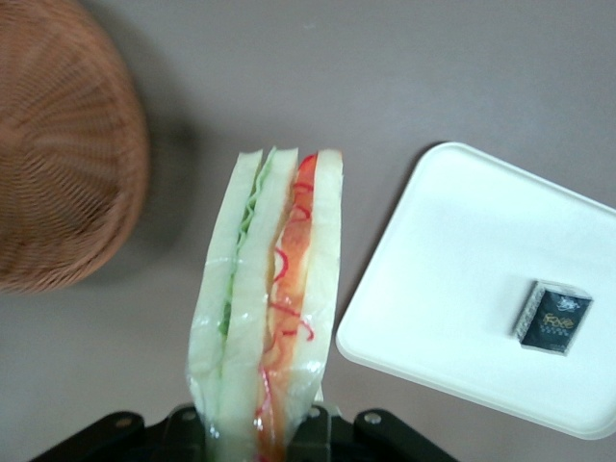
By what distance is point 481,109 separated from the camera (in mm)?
359

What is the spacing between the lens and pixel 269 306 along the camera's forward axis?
4.94 inches

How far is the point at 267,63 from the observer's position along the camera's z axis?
34.9cm

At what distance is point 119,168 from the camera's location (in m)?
0.361

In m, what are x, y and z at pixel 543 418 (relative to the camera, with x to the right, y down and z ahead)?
(0.289, 0.227, 0.461)

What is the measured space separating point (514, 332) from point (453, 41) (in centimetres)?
32.1

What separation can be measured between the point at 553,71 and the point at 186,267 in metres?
0.414

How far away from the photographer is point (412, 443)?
0.319 feet

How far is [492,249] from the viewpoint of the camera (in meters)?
0.400

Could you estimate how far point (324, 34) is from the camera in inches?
13.44

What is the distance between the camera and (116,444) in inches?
3.91

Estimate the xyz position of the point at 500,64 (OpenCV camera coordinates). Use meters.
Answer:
(0.178, -0.160, 0.347)

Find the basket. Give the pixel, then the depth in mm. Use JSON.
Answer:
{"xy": [57, 143], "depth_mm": 362}

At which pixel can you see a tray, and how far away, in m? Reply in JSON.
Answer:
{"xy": [452, 279], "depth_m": 0.409}

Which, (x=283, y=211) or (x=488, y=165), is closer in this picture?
(x=283, y=211)

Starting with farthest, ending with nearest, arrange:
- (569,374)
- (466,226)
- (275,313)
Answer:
(569,374), (466,226), (275,313)

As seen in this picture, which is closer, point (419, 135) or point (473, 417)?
point (419, 135)

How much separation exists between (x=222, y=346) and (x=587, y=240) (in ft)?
1.402

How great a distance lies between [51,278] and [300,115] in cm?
28.6
